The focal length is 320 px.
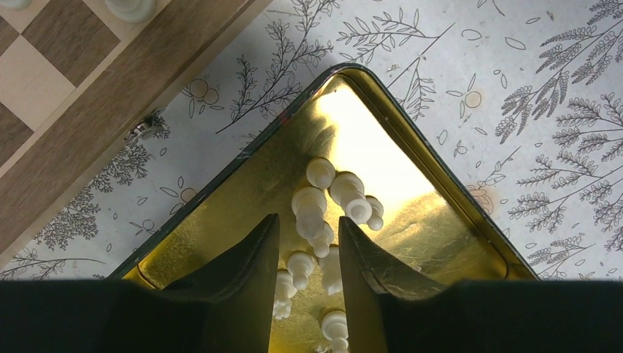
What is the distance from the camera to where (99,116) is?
152 mm

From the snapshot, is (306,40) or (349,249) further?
(306,40)

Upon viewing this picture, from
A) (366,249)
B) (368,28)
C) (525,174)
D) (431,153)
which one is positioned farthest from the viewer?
(525,174)

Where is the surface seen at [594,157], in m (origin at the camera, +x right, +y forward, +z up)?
(0.167, 0.186, 0.011)

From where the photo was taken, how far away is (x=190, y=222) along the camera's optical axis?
0.616 feet

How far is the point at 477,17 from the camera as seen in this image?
0.549 ft

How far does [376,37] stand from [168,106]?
0.118 metres

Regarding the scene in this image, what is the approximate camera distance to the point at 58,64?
146 mm

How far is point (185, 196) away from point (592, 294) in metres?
0.186

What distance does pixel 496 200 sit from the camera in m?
0.192

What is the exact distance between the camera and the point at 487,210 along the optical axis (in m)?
0.193

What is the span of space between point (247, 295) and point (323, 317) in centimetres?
14.7

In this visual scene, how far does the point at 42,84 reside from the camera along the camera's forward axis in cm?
14.8

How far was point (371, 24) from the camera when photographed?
16.7 centimetres

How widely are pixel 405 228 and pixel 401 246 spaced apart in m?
0.012

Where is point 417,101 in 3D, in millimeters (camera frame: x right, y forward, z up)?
(58, 177, 41)

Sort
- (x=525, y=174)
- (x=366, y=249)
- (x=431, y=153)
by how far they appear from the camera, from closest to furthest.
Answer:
(x=366, y=249) → (x=431, y=153) → (x=525, y=174)

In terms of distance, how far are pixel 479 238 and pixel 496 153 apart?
0.173 ft

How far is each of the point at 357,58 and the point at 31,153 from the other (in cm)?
16.9

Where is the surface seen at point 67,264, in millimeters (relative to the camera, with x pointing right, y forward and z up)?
(-150, 197, -54)

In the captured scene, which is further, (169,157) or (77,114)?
(169,157)

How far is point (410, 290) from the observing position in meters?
0.067

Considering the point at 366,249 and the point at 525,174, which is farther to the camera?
the point at 525,174
